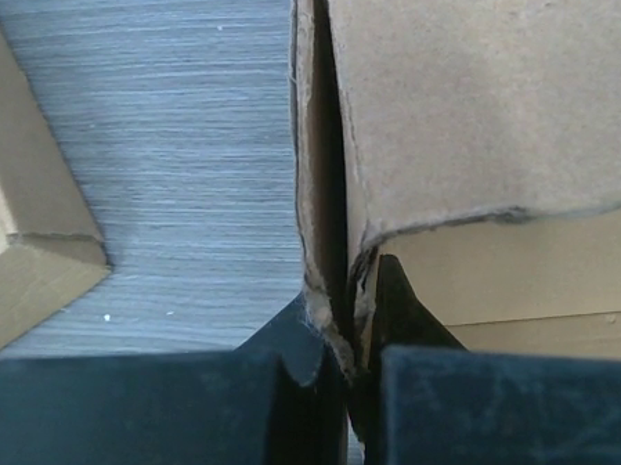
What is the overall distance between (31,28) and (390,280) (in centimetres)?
30.9

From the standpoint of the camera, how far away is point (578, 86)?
74 millimetres

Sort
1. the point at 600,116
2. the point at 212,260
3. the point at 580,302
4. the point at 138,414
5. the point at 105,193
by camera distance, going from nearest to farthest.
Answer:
the point at 138,414
the point at 600,116
the point at 580,302
the point at 212,260
the point at 105,193

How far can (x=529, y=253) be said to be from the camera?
21.1 cm

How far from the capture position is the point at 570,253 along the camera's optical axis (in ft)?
0.683

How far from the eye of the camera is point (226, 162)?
289 mm

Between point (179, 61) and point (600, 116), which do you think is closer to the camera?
point (600, 116)

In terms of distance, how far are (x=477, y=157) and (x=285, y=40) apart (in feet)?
0.773

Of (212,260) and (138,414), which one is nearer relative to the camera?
(138,414)

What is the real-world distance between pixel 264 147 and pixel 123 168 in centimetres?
8.2

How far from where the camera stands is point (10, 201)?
0.823 feet

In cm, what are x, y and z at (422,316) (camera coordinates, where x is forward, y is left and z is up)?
(9.9, -2.1, -1.5)

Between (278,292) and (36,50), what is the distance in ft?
0.681

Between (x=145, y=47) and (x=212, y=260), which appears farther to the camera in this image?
(x=145, y=47)

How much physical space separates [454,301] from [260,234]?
0.345 ft

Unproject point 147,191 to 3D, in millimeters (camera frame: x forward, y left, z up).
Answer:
(300, 87, 22)

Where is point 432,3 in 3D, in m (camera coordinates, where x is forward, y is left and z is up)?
(0.085, -0.020, 0.037)

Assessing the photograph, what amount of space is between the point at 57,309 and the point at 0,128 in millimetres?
98

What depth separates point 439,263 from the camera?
22.1cm

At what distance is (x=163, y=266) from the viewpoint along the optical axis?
293 mm

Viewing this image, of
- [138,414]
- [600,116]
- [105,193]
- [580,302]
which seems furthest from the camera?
[105,193]

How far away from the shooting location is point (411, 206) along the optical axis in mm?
69

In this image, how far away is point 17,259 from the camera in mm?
255
